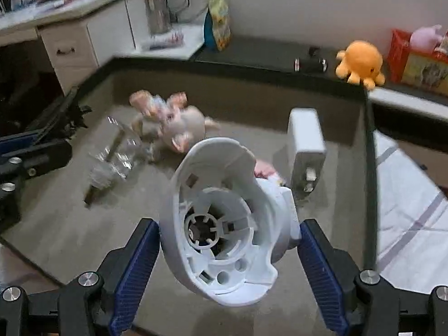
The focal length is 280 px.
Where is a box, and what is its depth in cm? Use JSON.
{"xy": [366, 161], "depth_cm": 18.0}
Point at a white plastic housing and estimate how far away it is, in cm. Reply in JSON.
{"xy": [226, 224], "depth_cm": 12.1}
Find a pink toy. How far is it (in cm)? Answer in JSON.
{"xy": [178, 120], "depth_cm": 22.3}
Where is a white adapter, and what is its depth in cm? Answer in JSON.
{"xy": [307, 138], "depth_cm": 19.5}
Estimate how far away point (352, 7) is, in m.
0.967
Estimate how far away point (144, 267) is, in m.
0.093
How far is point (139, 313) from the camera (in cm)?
14.8
